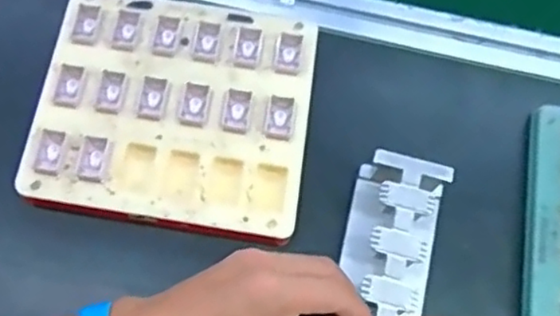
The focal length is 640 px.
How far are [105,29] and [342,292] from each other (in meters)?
0.268

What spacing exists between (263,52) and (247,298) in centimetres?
20.8

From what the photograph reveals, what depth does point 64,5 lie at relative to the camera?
1.620 ft

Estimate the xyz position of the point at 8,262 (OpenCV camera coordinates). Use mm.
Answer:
(-209, 81, 469)

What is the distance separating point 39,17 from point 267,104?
0.203 metres

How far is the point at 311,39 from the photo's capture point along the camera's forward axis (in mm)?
501

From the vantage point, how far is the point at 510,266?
1.555 ft

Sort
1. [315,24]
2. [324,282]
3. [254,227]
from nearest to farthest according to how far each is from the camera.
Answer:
[324,282] → [254,227] → [315,24]

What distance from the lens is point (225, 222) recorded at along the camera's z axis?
1.442 feet

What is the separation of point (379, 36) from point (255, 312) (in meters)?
0.276

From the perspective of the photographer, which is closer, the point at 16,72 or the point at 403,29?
the point at 16,72

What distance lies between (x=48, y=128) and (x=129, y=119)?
0.059 m

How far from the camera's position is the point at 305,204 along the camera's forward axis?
1.501 feet

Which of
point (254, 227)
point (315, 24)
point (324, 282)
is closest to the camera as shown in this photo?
point (324, 282)

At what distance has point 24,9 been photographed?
507 millimetres

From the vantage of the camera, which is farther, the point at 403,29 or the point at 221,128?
the point at 403,29

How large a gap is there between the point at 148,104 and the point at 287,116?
104 mm

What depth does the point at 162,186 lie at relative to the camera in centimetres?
45.3

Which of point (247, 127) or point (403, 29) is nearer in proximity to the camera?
point (247, 127)

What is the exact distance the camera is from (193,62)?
48.4cm

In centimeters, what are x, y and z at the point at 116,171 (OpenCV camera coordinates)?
(-11.8, 0.9, 44.9)

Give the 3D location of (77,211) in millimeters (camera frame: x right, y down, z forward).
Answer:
(-145, 38, 441)

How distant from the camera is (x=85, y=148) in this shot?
44.6 cm
